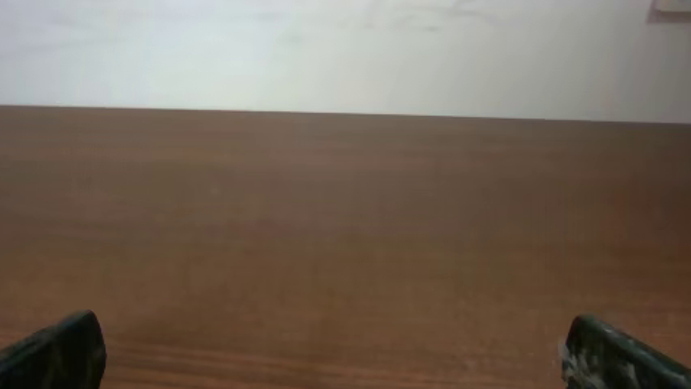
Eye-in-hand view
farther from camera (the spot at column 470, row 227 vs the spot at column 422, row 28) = spot at column 422, row 28
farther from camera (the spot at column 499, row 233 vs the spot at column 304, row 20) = spot at column 304, row 20
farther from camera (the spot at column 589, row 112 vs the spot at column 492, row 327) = spot at column 589, row 112
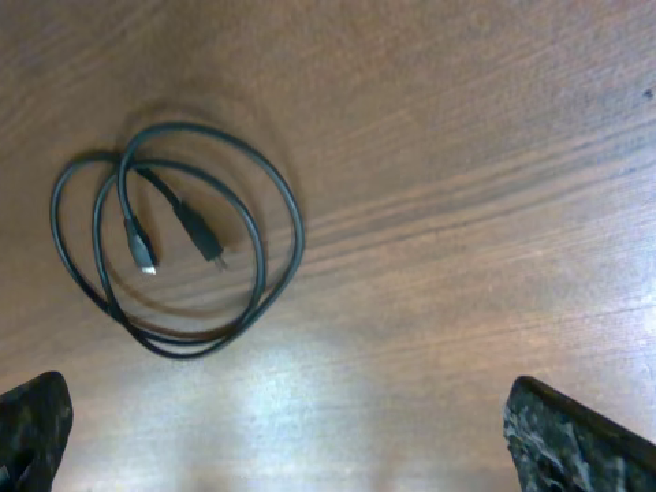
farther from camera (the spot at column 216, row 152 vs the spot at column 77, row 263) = spot at column 77, row 263
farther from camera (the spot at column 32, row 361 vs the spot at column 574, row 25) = spot at column 32, row 361
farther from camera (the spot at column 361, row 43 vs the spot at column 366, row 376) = spot at column 366, row 376
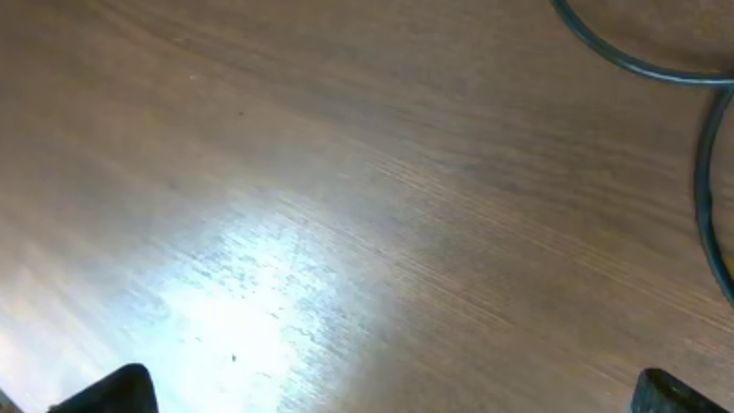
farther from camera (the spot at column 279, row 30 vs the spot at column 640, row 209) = spot at column 279, row 30
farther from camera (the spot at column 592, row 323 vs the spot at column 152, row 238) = spot at column 152, row 238
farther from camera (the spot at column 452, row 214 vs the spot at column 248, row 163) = spot at column 248, row 163
